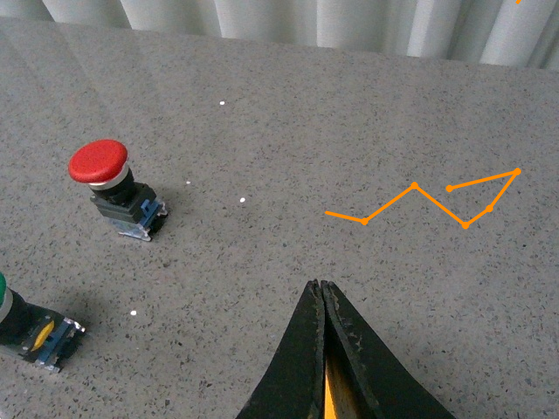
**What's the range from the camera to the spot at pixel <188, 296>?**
245 millimeters

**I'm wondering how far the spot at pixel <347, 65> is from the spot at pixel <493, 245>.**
265 millimeters

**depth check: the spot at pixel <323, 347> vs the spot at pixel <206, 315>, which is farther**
the spot at pixel <206, 315>

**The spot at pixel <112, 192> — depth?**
231 millimeters

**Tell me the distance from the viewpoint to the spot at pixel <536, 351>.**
203 millimeters

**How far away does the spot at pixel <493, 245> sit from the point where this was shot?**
247 millimeters

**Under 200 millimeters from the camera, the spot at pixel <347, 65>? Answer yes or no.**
no

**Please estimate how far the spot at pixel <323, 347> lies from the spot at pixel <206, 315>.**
174 millimeters

